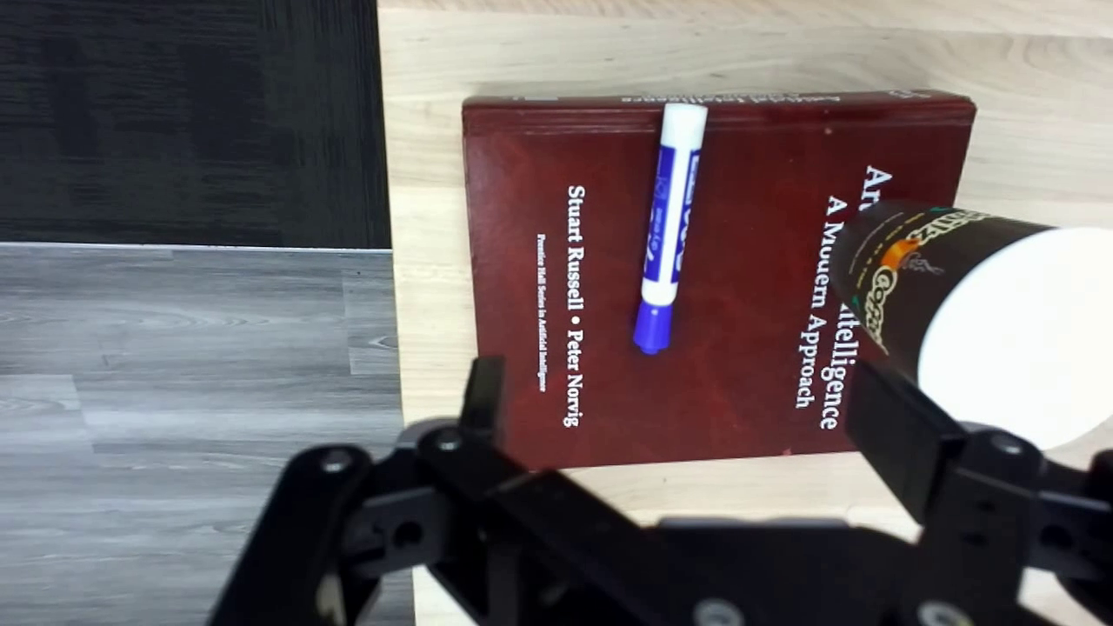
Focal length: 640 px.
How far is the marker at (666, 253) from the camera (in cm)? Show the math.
Actual size ≈ 12.0 cm
Endpoints: (653, 354), (686, 103)
Apparent size = sqrt((686 - 653)^2 + (354 - 103)^2) = 253 px
Depth = focal length * actual size / apparent size = 640 * 12.0 / 253 = 30.4 cm
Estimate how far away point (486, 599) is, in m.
0.102
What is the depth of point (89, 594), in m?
1.500
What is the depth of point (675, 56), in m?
0.319
